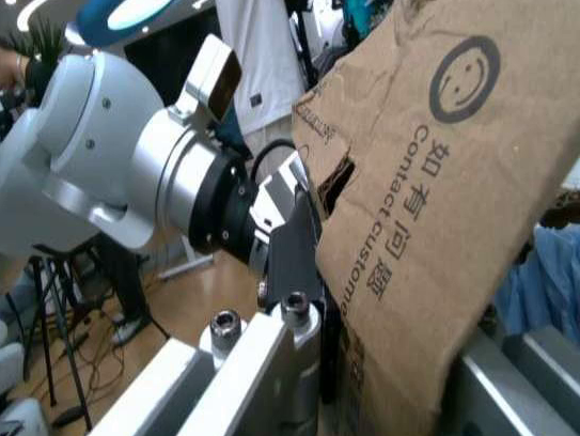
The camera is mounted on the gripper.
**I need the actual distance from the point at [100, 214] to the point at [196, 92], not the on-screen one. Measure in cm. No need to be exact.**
Roughly 11 centimetres.

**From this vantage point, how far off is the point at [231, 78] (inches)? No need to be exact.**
Approximately 12 inches.

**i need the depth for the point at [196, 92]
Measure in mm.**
281 millimetres.

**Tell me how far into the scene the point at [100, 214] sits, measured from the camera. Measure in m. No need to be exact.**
I'd estimate 0.28 metres.

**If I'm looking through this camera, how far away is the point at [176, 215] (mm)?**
Depth: 269 millimetres.

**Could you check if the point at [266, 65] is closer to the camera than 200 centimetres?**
Yep.

